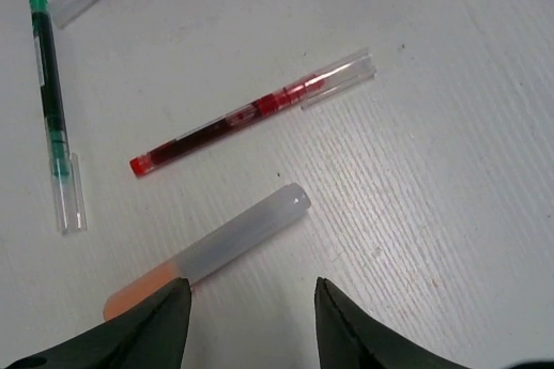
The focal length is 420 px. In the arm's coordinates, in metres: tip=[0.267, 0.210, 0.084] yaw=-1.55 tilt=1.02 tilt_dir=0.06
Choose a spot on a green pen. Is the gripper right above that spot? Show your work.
Green pen: pixel (55, 108)
Where the gripper would land: (266, 292)
Offset right in the picture ≈ -0.119 m
Offset up in the picture ≈ 0.101 m
Picture right, in the arm's axes = (cos(yaw), sin(yaw)) = (cos(-1.55), sin(-1.55)) = (0.021, -1.000)
Picture up, in the arm's axes = (-sin(yaw), cos(yaw)) = (1.000, 0.021)
Move = offset right · picture right + offset up · picture up = -0.119 · (0.021, -1.000) + 0.101 · (1.000, 0.021) = (0.099, 0.121) m
New position = tip + move = (0.267, 0.210) + (0.099, 0.121) = (0.366, 0.331) m
Length of the move = √(0.099² + 0.121²) = 0.156 m
Lined up (within 0.02 m)? 0.156 ≥ 0.02, so no
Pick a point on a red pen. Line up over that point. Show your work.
Red pen: pixel (248, 117)
Where the gripper would land: (266, 292)
Offset right in the picture ≈ -0.010 m
Offset up in the picture ≈ 0.092 m
Picture right, in the arm's axes = (cos(yaw), sin(yaw)) = (cos(-1.55), sin(-1.55)) = (0.021, -1.000)
Picture up, in the arm's axes = (-sin(yaw), cos(yaw)) = (1.000, 0.021)
Move = offset right · picture right + offset up · picture up = -0.010 · (0.021, -1.000) + 0.092 · (1.000, 0.021) = (0.092, 0.012) m
New position = tip + move = (0.267, 0.210) + (0.092, 0.012) = (0.359, 0.222) m
Length of the move = √(0.092² + 0.012²) = 0.093 m
Lined up to begin with (within 0.02 m)? 0.093 ≥ 0.02, so no
